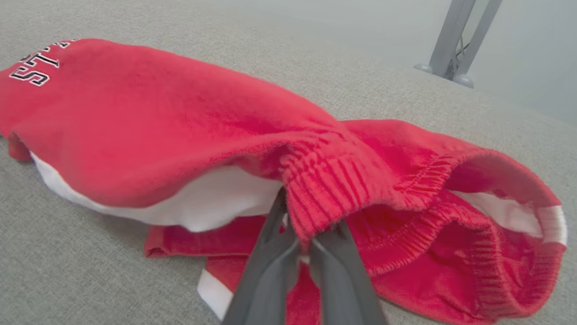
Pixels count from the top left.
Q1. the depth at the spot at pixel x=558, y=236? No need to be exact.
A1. 15 cm

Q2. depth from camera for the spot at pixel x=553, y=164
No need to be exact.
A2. 25 cm

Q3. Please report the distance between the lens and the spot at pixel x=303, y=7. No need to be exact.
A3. 68 cm

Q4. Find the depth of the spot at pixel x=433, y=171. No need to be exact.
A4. 16 cm

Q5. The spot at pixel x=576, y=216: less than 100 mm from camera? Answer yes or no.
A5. no

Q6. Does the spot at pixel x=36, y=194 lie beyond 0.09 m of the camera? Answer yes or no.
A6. yes

